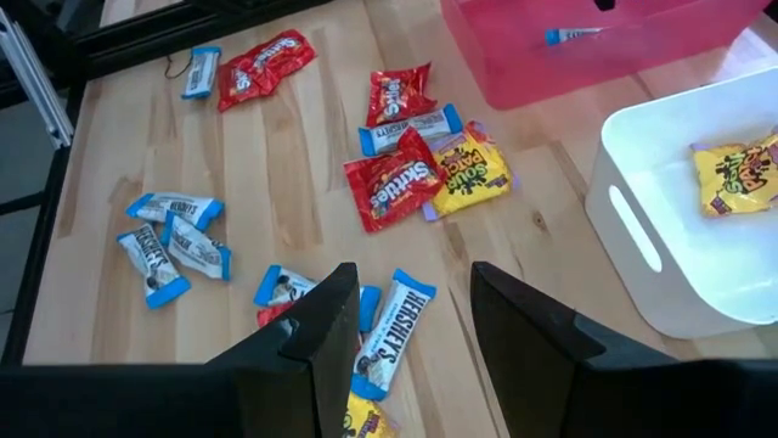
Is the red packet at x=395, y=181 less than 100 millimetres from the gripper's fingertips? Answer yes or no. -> no
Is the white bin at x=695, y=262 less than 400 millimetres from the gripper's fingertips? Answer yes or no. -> yes
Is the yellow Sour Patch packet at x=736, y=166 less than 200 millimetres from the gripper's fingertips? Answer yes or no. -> no
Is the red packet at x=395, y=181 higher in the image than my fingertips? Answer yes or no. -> yes
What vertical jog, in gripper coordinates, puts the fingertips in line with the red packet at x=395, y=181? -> down 32 millimetres
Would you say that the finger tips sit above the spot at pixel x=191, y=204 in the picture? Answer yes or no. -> no
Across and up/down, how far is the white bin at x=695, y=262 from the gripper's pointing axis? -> right 202 millimetres, down 68 millimetres
